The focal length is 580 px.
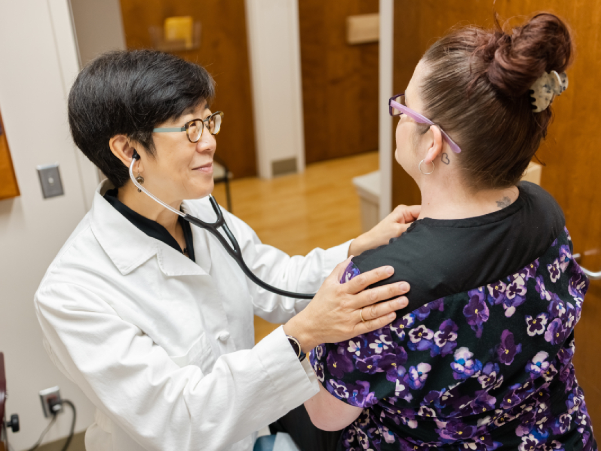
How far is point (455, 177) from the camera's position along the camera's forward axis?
87 centimetres

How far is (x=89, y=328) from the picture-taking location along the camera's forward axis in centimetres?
100

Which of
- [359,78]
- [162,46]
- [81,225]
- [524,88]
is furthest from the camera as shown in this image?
[359,78]

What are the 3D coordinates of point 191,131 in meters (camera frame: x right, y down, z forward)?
(-0.20, -0.18, 1.08)

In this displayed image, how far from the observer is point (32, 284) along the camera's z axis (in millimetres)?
1717

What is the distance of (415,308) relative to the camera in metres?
0.83

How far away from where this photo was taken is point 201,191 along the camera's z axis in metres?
1.12

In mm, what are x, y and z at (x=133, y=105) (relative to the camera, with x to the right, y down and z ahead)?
(-301, -216, 1044)

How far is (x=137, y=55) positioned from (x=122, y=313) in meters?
0.48

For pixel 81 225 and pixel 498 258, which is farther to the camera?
pixel 81 225

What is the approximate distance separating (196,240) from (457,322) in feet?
2.10

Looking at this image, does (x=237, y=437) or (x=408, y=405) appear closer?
(x=408, y=405)

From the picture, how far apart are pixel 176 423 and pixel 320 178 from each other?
371 cm

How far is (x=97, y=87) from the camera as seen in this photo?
1.05 metres

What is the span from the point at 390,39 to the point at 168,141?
1193mm

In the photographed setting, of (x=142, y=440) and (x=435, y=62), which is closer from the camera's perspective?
(x=435, y=62)

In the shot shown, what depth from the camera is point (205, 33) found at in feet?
13.5

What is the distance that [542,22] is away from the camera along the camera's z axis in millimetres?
751

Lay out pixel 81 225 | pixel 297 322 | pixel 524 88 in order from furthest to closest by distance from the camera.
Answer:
pixel 81 225 > pixel 297 322 > pixel 524 88

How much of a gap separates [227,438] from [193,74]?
0.67 m

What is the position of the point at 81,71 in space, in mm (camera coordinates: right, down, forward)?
(-407, -286, 1081)

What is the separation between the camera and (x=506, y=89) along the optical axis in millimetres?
771

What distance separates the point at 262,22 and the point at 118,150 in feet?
10.9
